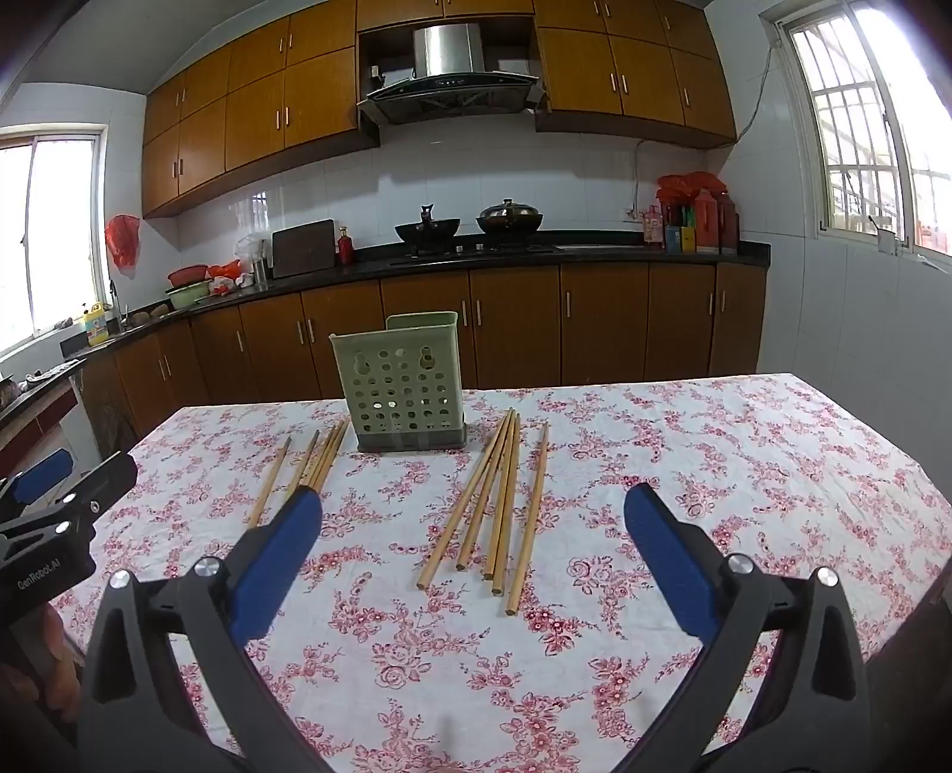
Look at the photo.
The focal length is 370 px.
**How wide must the gripper open to fit around the pale perforated utensil holder (inches)? Reply in plain English.**
The estimated width of the pale perforated utensil holder is 5 in.

**Tell me the distance from the viewpoint to the pale perforated utensil holder. Answer in inches. Reply in plain English.**
Seen from the camera, the pale perforated utensil holder lies at a depth of 15 in.

